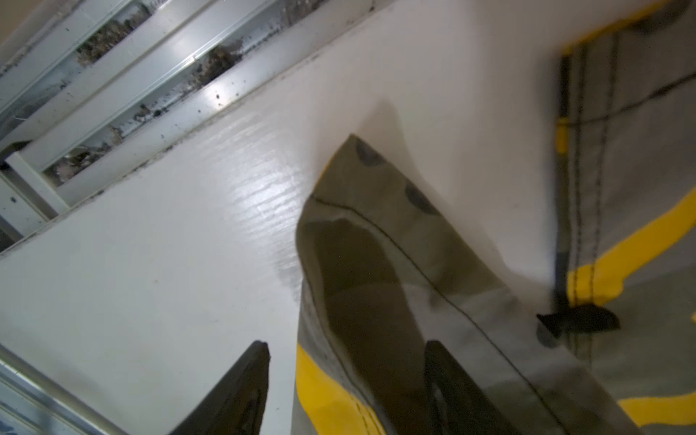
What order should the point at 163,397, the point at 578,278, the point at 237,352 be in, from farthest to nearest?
the point at 163,397 → the point at 237,352 → the point at 578,278

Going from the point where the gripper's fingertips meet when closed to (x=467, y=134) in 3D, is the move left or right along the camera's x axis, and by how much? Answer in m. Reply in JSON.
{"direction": "right", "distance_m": 0.041}

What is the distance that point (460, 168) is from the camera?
0.279 ft

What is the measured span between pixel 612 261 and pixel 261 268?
0.461ft

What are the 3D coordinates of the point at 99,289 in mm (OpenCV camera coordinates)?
(-120, 33, 118)

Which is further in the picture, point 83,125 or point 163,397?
point 163,397

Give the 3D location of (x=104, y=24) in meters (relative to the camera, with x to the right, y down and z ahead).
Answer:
(-0.115, -0.086, 0.115)

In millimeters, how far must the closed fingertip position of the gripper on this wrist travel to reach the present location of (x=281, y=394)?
79

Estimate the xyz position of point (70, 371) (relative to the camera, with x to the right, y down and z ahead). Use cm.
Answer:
(-16.7, 8.7, 14.6)

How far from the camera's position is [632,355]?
109 millimetres

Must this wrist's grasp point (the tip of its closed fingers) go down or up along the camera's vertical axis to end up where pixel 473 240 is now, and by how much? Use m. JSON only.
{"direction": "up", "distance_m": 0.042}

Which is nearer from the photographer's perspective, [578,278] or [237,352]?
[578,278]

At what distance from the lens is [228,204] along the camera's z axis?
0.313 ft

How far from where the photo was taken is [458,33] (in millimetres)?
70

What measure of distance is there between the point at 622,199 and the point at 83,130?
0.709 feet

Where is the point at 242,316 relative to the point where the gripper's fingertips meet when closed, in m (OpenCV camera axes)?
(-0.051, -0.005, 0.026)

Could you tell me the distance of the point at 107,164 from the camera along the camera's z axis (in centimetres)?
10.8

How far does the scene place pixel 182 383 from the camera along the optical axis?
145 millimetres

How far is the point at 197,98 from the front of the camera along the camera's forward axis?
0.315ft

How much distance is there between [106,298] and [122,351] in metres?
0.037

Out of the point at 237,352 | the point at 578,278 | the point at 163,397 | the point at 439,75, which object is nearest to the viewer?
the point at 439,75

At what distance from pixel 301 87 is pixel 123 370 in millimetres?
183

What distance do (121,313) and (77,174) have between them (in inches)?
2.62

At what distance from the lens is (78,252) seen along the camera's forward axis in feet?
0.358

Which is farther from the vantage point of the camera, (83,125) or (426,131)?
(83,125)

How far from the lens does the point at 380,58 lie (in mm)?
73

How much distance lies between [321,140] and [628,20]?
0.090 m
